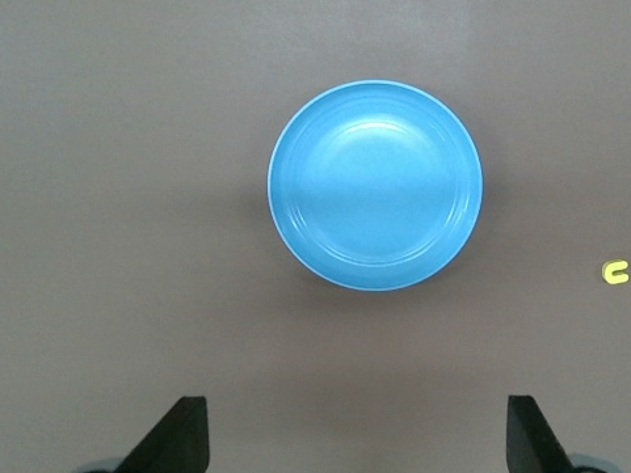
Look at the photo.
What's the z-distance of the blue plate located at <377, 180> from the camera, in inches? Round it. 19 inches
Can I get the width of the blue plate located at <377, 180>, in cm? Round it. 19 centimeters
